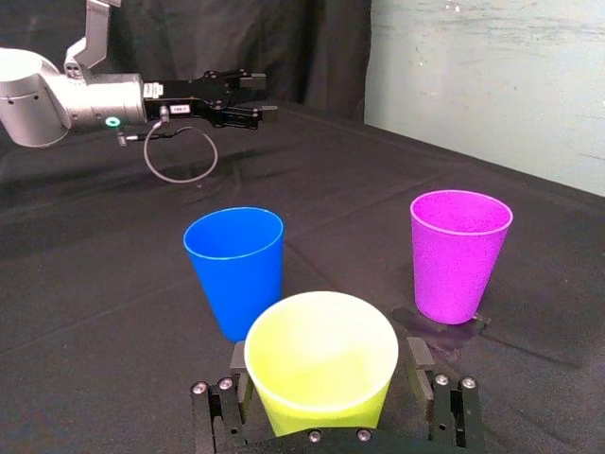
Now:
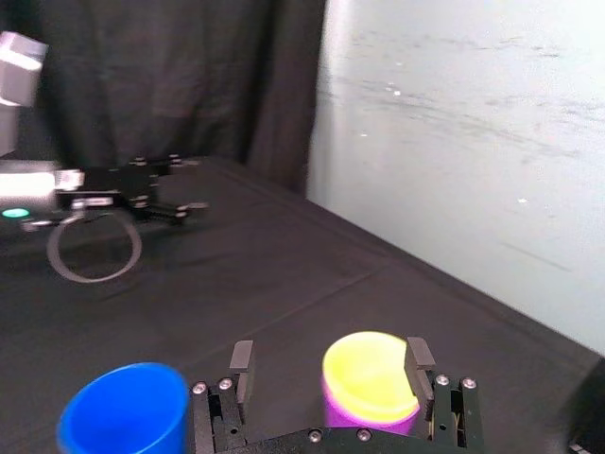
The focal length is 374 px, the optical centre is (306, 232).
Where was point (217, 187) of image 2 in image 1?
[279, 121]
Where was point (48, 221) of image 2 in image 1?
[137, 136]
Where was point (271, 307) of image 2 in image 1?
[344, 203]
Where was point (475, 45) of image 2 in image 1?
out of view
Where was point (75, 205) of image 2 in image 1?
[161, 111]
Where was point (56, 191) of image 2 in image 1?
[144, 99]
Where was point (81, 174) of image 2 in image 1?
[164, 86]
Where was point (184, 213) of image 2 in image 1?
[258, 114]
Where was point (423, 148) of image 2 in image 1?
[488, 64]
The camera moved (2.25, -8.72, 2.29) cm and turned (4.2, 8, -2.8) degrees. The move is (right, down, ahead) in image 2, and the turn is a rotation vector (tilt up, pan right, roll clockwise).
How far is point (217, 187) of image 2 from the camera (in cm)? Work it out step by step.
Match in image 1: (279, 121)
Lens distortion: small
With the camera's turn undone = (279, 121) rotated by (-4.2, -8, 2.8) degrees = (232, 146)
Shift in y = 146 - 187 = -41 px
Pixels from centre = 146 - 232 = -86 px
Depth = (focal length * move down - pixels from centre * move ahead) / shift = (374 * (-8.72) - (-86) * 2.29) / (-41) = (-3261.28 - (-196.94)) / (-41) = -3064.34 / (-41) = 74.7 cm
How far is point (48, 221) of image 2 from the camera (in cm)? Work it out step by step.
Match in image 1: (137, 136)
Lens distortion: small
With the camera's turn undone = (137, 136) rotated by (-4.2, -8, 2.8) degrees = (78, 149)
Shift in y = 149 - 221 = -72 px
Pixels from centre = 149 - 232 = -83 px
Depth = (focal length * move down - pixels from centre * move ahead) / shift = (374 * (-8.72) - (-83) * 2.29) / (-72) = (-3261.28 - (-190.07)) / (-72) = -3071.21 / (-72) = 42.7 cm
